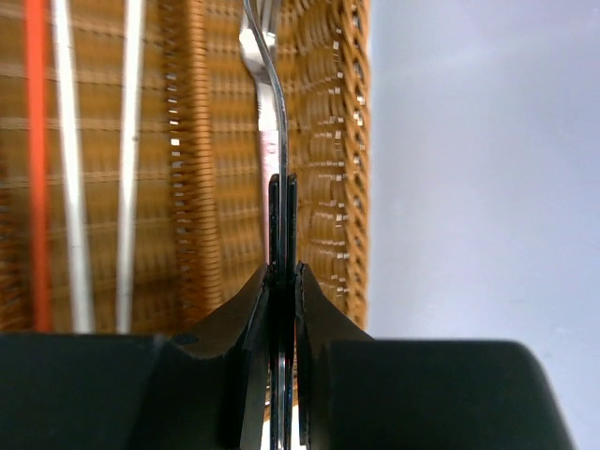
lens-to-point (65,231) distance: 188mm
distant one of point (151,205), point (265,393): Point (151,205)
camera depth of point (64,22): 176mm
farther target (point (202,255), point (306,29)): Point (306,29)
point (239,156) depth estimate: 240mm
